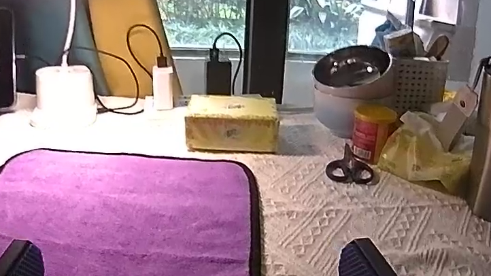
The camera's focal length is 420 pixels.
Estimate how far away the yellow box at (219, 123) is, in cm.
53.3
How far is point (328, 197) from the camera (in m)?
0.430
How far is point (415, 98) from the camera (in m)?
0.567
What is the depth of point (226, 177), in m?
0.470
